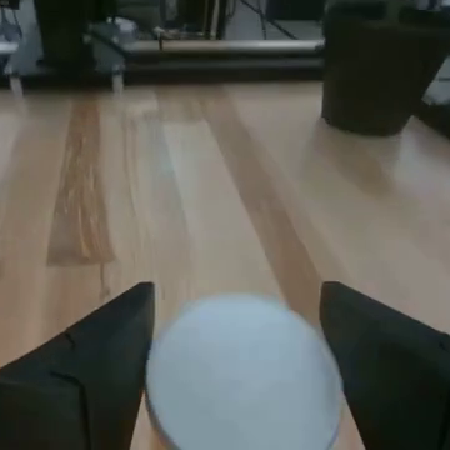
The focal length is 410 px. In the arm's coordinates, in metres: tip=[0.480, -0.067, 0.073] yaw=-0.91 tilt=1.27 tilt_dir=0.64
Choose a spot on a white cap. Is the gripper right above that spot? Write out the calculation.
White cap: at (239, 363)
Where the gripper would land: (211, 445)
Gap right in the image ≈ -0.002 m
Gap up in the image ≈ -0.024 m (measured in the arm's xy plane; from this camera angle, the point appears above the landing spot)
Image right, in the arm's axes = (cos(yaw), sin(yaw)) = (cos(-0.91), sin(-0.91)) = (0.614, -0.790)
Image up, in the arm's axes = (-sin(yaw), cos(yaw)) = (0.790, 0.614)
Move = gap right × image right + gap up × image up = -0.002 × (0.614, -0.790) + (-0.024) × (0.790, 0.614) = (-0.020, -0.013) m
Goal = tip + move = (0.480, -0.067) + (-0.020, -0.013) = (0.460, -0.080) m
Distance to move = √((-0.020)² + (-0.013)²) = 0.024 m
Lined up (within 0.02 m)? 0.024 ≥ 0.02, so no
